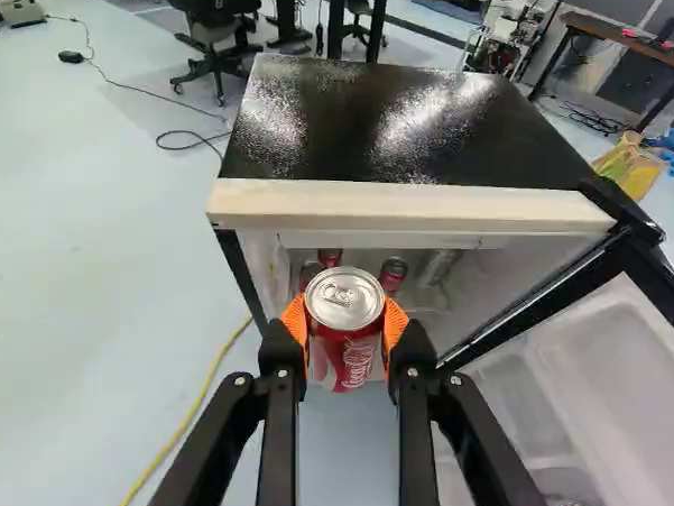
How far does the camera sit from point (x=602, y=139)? ~7.1 ft
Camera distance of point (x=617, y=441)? ~0.9 ft
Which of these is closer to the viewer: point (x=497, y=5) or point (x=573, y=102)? point (x=497, y=5)
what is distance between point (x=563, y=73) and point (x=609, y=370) ~11.2 ft
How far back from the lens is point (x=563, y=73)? ~8.2 ft
